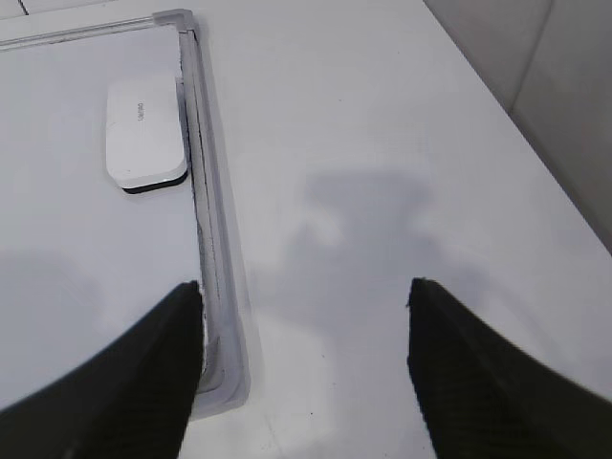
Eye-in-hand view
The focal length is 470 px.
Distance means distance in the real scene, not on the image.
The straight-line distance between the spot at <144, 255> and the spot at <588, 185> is 16.5 inches.
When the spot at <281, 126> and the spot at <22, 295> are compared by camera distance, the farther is the spot at <281, 126>.
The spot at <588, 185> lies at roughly 18.4 inches from the camera.
